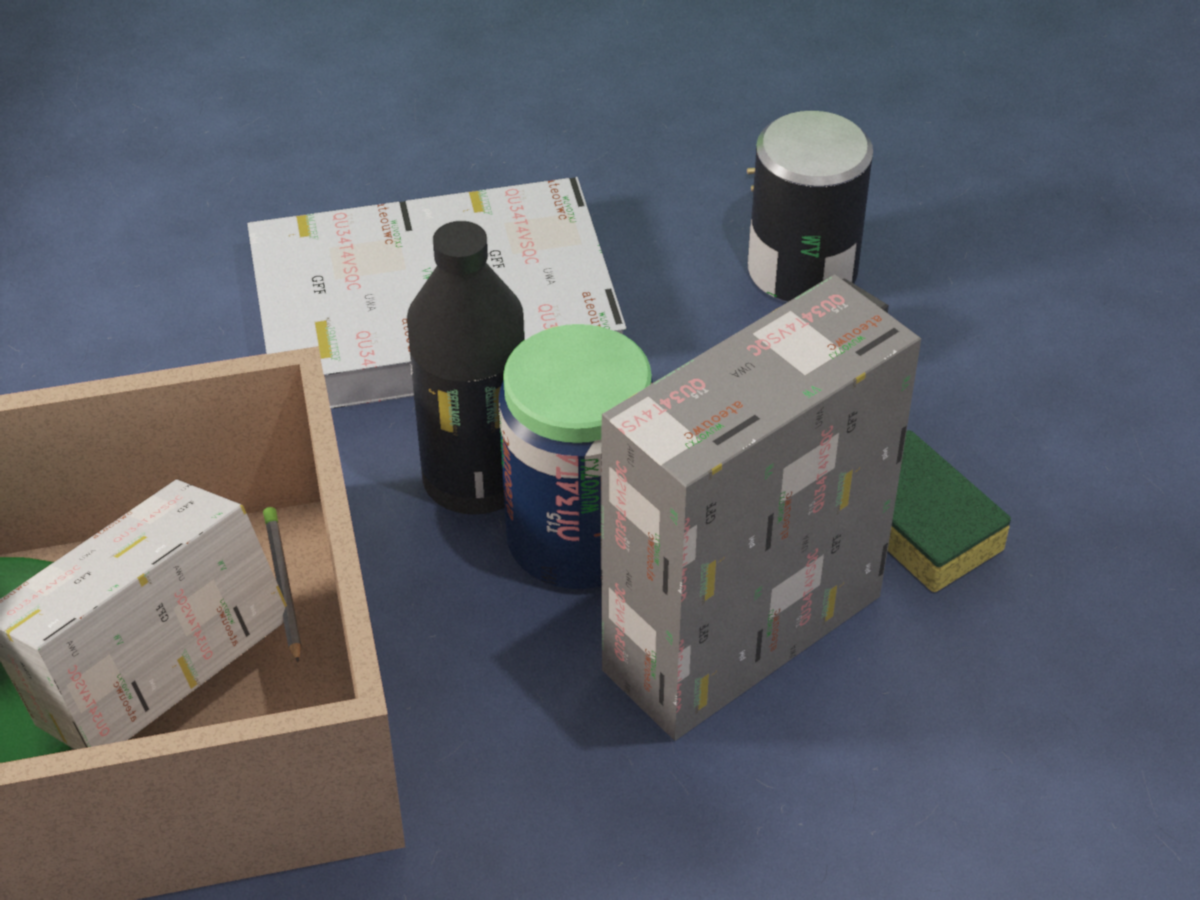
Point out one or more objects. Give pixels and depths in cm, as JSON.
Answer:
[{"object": "pencil", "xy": [282, 580], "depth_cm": 111.3}, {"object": "box", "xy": [751, 501], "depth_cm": 100.2}]

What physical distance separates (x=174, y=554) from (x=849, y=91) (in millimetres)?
687

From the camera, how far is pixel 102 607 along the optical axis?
1023mm

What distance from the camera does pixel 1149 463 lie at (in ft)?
4.082

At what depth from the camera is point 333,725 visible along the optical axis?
3.178 feet

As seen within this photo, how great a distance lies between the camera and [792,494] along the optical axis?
102.6 centimetres

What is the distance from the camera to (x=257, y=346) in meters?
1.315

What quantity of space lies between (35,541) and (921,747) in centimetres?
52.7

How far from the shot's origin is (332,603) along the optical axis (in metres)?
1.167

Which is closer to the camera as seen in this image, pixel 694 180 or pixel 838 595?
pixel 838 595

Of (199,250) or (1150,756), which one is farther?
(199,250)

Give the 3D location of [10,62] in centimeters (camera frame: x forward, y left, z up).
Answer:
(152.4, 44.5, 29.3)

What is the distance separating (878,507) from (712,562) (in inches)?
5.24

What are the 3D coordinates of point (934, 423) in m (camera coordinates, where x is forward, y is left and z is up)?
(1.267, -0.210, 0.017)

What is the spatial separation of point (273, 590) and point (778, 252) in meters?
0.417

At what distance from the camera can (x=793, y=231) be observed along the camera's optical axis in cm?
129.2

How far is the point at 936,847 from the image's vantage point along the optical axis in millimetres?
1059
